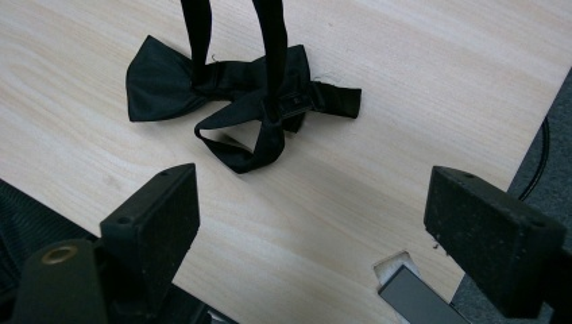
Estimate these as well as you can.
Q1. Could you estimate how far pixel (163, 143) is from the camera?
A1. 0.173 meters

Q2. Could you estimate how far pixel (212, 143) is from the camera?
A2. 0.166 meters

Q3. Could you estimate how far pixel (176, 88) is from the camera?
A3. 0.156 meters

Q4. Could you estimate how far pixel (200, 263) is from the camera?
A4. 0.169 meters

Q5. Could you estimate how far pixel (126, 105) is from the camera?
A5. 0.177 meters

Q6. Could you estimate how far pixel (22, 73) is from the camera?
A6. 0.184 meters

